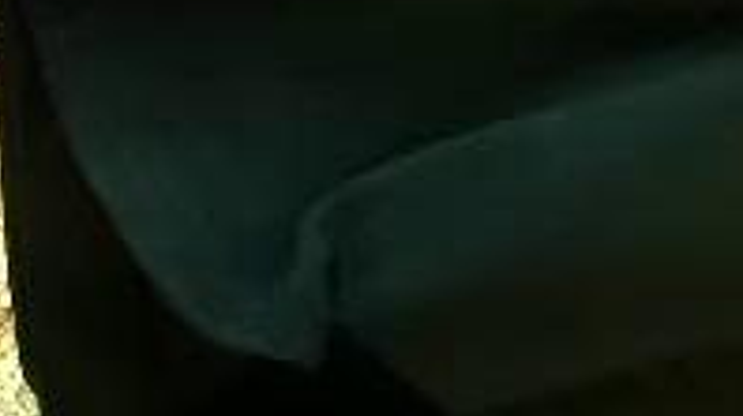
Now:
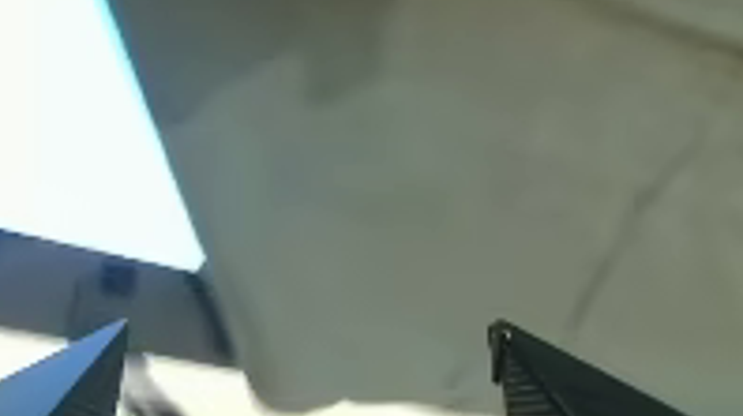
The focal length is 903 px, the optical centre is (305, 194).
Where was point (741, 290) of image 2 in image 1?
out of view
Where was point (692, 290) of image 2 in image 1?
out of view
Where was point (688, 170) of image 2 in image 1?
out of view
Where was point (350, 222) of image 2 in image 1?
out of view
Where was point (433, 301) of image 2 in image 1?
out of view
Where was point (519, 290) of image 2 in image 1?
out of view
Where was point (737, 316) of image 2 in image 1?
out of view
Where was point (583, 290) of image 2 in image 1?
out of view
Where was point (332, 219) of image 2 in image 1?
out of view
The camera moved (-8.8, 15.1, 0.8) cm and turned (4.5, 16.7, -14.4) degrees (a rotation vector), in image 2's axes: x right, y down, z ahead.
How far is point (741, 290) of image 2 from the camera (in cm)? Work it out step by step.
Match in image 1: out of view, so can't triangulate
Depth by eye ≈ 35.6 cm
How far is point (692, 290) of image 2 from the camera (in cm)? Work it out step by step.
Match in image 1: out of view, so can't triangulate
Depth by eye ≈ 34.3 cm
